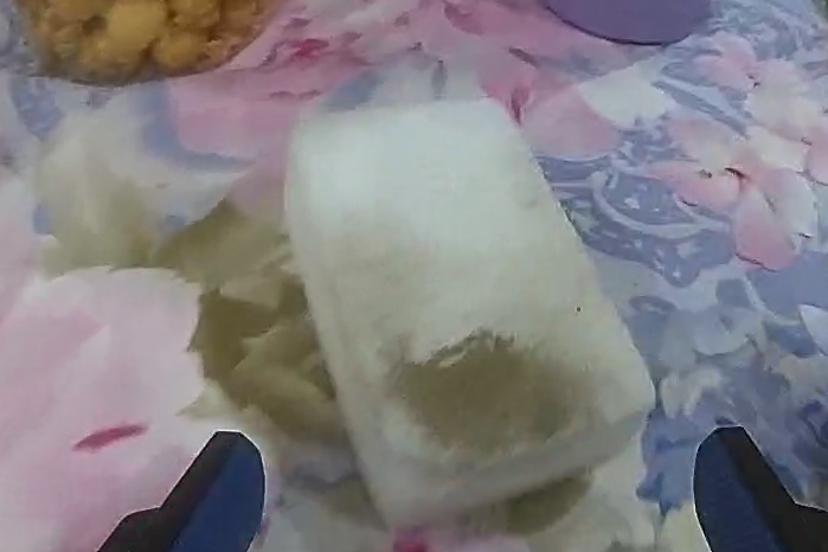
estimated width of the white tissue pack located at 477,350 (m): 0.050
